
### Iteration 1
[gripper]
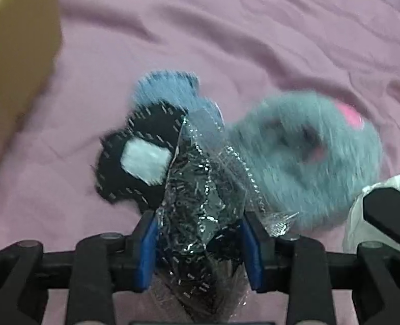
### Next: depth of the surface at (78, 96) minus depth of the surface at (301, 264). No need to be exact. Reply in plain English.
15 centimeters more distance.

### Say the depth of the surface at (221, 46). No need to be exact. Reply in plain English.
Somewhere near 28 centimeters.


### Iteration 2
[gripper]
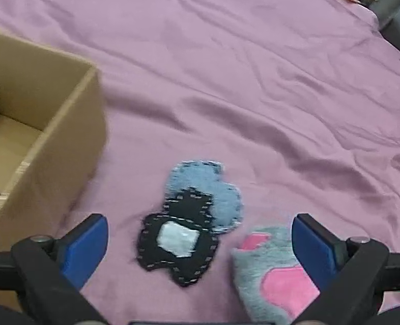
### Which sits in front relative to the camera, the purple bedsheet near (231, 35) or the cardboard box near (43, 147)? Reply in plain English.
The cardboard box is closest.

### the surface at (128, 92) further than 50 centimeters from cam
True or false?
False

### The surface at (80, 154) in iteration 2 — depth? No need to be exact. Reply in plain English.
Maybe 24 centimeters.

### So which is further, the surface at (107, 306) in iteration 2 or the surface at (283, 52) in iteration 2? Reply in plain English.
Looks like the surface at (283, 52) in iteration 2.

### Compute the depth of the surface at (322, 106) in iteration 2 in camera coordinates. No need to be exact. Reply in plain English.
39 centimeters, roughly.

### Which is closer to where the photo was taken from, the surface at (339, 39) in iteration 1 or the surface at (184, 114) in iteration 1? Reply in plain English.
It's the surface at (184, 114) in iteration 1.

